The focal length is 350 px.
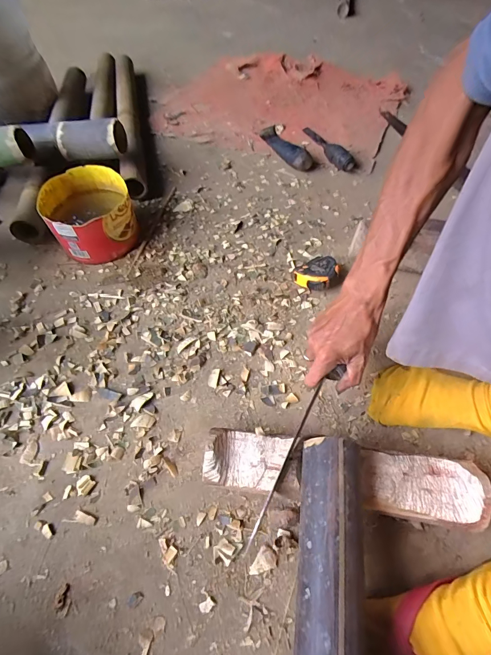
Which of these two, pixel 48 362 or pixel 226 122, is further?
pixel 226 122

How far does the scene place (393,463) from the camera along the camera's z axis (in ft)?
1.286

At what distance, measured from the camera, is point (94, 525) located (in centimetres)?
40.8

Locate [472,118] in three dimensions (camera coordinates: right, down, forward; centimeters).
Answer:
(20.6, -18.9, 31.6)

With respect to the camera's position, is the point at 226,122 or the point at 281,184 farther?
the point at 226,122

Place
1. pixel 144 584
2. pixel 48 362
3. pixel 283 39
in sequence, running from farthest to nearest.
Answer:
pixel 283 39 → pixel 48 362 → pixel 144 584

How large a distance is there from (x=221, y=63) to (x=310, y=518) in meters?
1.207

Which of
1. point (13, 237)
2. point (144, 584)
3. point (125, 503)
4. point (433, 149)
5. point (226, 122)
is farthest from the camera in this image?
point (226, 122)

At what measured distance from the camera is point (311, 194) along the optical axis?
0.723 meters

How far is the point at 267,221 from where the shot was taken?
0.684 metres

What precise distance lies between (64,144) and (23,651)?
75.8 cm

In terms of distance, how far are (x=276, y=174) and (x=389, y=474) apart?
0.629 meters

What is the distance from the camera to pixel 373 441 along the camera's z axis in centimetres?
46.0

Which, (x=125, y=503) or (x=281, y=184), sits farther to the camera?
(x=281, y=184)

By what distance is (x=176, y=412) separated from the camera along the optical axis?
0.484m

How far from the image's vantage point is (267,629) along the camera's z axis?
0.359 meters

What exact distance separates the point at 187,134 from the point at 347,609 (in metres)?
0.941

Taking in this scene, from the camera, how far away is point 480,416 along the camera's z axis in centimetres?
41.5

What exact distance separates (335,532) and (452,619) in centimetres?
13.1

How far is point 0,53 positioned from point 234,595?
3.681 ft

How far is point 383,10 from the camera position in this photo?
1191mm

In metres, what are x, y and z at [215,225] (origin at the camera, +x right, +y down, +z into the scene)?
(-0.059, -0.201, 0.683)

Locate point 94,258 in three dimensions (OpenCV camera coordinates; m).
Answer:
(-0.272, -0.124, 0.629)
